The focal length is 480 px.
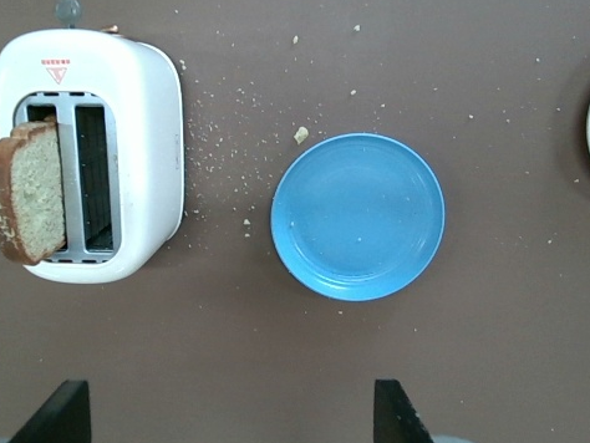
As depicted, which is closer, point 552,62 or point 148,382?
point 552,62

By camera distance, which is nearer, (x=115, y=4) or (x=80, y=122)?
(x=80, y=122)

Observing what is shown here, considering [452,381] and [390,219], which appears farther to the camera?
[452,381]

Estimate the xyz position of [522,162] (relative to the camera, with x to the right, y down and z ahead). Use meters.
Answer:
(0.260, -0.068, 0.568)

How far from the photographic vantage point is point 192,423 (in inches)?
25.40

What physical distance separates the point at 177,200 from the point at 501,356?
17.61 inches

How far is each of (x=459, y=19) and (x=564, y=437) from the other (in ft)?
1.80

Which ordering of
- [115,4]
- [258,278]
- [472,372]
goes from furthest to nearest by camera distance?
[472,372] → [258,278] → [115,4]

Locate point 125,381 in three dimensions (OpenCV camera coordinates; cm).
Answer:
(-22.5, 21.1, 62.8)

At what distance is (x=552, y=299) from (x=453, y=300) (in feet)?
0.39

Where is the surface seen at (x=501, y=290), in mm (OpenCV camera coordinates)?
(251, 84, 607)

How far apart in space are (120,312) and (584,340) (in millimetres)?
585

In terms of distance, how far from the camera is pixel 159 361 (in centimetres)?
62.2

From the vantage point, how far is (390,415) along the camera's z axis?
13.1cm

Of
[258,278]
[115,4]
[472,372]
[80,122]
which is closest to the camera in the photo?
[80,122]

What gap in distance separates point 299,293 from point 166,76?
0.30 meters

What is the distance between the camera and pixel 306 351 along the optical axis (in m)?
0.62

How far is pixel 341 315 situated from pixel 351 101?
0.856ft

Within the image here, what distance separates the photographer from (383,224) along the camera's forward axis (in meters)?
0.58

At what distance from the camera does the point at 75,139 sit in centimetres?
39.5

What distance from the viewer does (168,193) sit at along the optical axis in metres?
0.48

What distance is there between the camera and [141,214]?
16.34 inches

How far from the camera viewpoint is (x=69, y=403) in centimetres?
13.2
